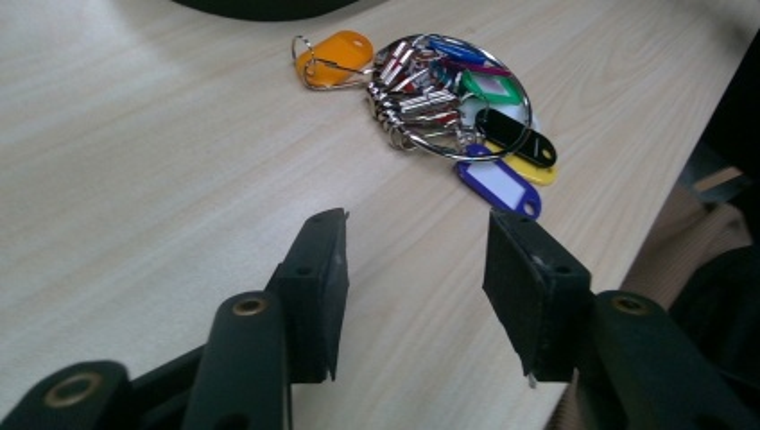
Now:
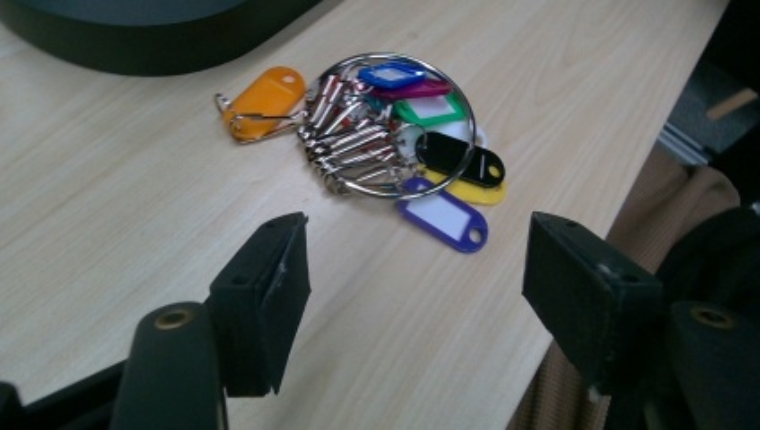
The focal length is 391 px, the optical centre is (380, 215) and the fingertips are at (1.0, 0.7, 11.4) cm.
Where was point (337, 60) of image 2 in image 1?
[403, 36]
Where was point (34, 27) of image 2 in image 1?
out of view
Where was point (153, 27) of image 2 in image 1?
out of view
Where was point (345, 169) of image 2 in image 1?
[410, 125]
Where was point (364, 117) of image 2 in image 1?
[429, 85]
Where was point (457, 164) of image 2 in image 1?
[514, 140]
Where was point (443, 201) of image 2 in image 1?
[500, 171]
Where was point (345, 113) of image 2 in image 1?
[411, 78]
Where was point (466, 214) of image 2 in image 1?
[521, 187]
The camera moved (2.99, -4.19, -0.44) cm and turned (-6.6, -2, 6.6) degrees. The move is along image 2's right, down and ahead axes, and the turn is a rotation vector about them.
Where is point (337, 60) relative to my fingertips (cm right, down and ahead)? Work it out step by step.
Match in image 1: (403, 36)
Lens distortion: small
With the camera's turn undone = (403, 36) rotated by (6.6, 2, -6.6) degrees = (394, -25)
Disparity in y = -25 - 60 = -85 px
Pixels from centre = -25 - 215 = -240 px
Depth = (focal length * move down - pixels from centre * move ahead) / disparity = (391 * (-4.19) - (-240) * (-0.44)) / (-85) = (-1638.29 - 105.6) / (-85) = -1743.89 / (-85) = 20.5 cm
Right of the camera = (x - centre x) * depth / focal length = (337 - 380) * 20.5 / 391 = -2.3 cm
Down from the camera = (y - centre y) * depth / focal length = (60 - 215) * 20.5 / 391 = -8.1 cm
Offset = (right, down, depth) - fingertips = (-2.3, -8.1, 20.5) - (1.0, 0.7, 11.4) = (-3.3, -8.8, 9.1) cm
Is that point where the fingertips would close? no
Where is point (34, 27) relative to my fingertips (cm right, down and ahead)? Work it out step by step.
Match in image 1: out of view, so can't triangulate
Estimated depth ≈ 15.8 cm
Right of the camera ≈ -14.1 cm
Down from the camera ≈ -7.7 cm
Offset = (right, down, depth) - fingertips = (-14.1, -7.7, 15.8) - (1.0, 0.7, 11.4) = (-15.1, -8.4, 4.4) cm
Is that point where the fingertips would close? no
